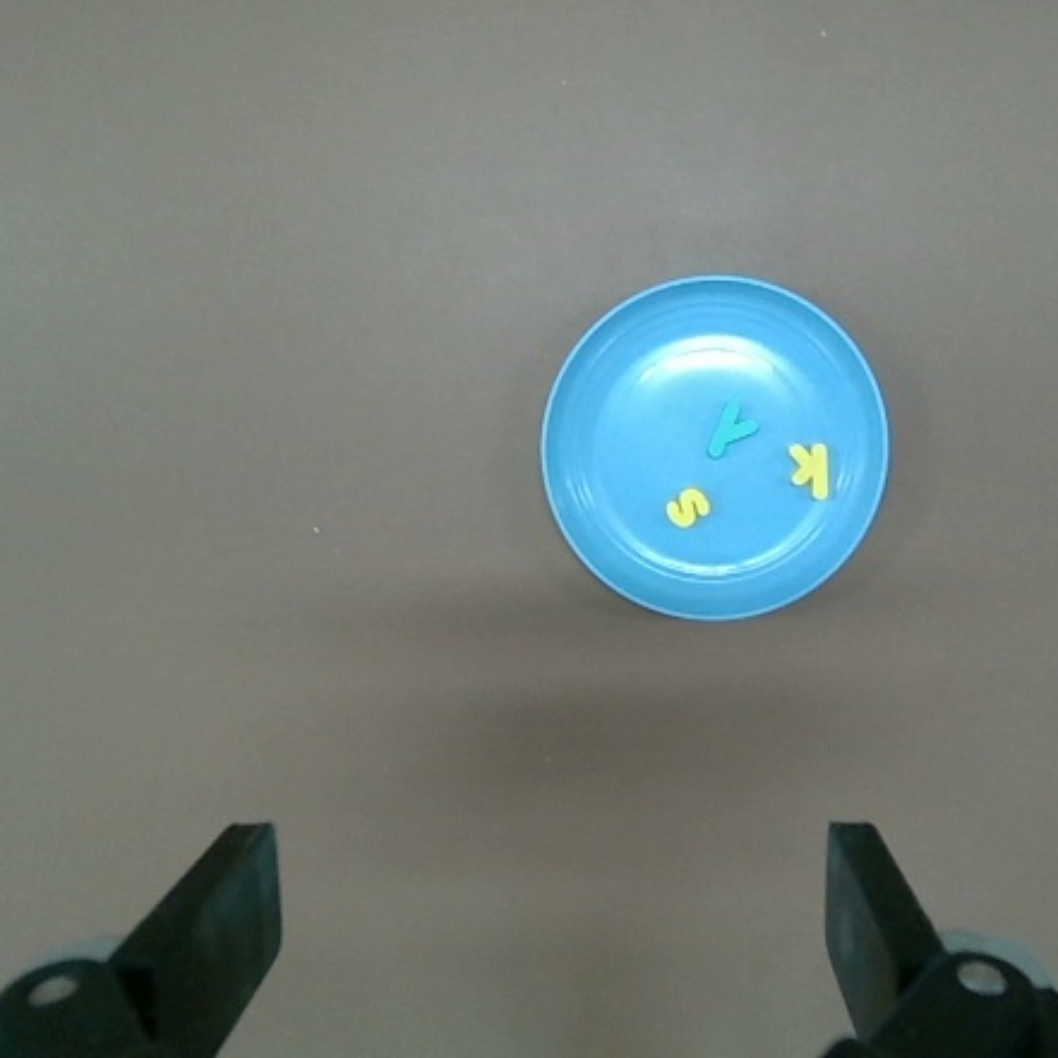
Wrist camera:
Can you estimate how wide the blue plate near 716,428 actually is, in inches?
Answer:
Looks like 7.7 in.
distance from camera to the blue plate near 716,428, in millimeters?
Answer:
That's 546 mm.
